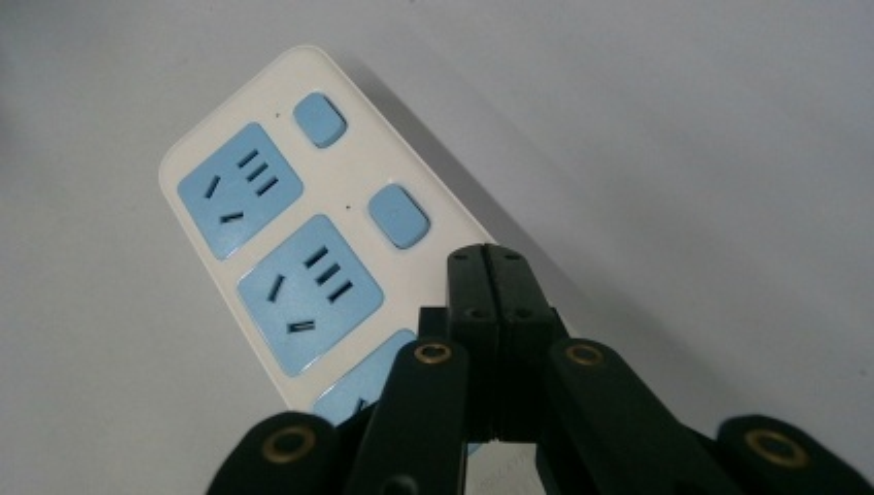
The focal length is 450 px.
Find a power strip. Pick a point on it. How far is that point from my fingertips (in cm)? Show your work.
Where the fingertips would meet: at (471, 273), depth ≈ 11.2 cm
Power strip: at (326, 223), depth ≈ 12.8 cm
Forward = object depth − fingertip depth = 12.8 − 11.2 = 1.6 cm
Right of the fingertips ≈ -4.0 cm
Down from the fingertips ≈ -1.3 cm
Total distance = √(forward² + right² + down²) = √(1.6² + (-4.0)² + (-1.3)²) = 4.5 cm
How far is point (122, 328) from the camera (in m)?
0.170
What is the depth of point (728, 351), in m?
0.123
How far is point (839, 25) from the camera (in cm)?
13.8
